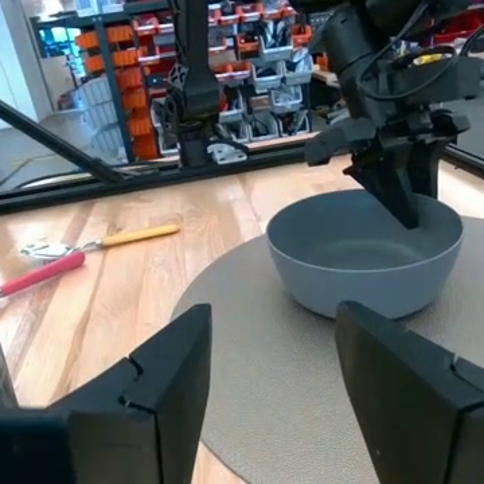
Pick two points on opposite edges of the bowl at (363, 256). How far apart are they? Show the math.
Actual size ≈ 13.5 cm
Edge pixels: (269, 251), (457, 255)
Size in the image = √((457 - 269)² + (255 - 251)²) = 188 px
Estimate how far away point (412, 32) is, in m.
0.352
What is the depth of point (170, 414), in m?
0.064
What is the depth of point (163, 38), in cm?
243.9
